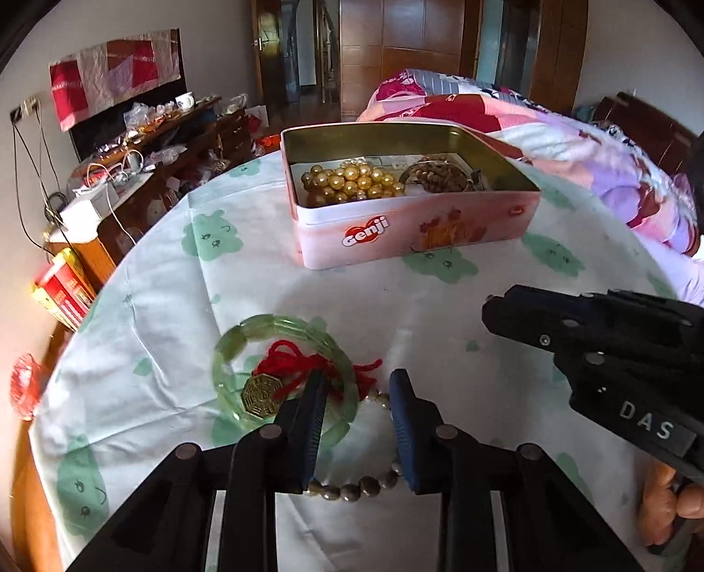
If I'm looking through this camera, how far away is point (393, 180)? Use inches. The camera is 8.5 in from point (393, 180).
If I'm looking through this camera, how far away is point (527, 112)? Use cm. It's roughly 62.9 cm from the lens.
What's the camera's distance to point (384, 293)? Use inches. 6.8 in, roughly.
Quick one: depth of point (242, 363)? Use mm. 136 mm.
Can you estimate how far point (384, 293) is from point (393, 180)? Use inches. 4.0 in
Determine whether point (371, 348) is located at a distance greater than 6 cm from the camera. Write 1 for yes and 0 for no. 1
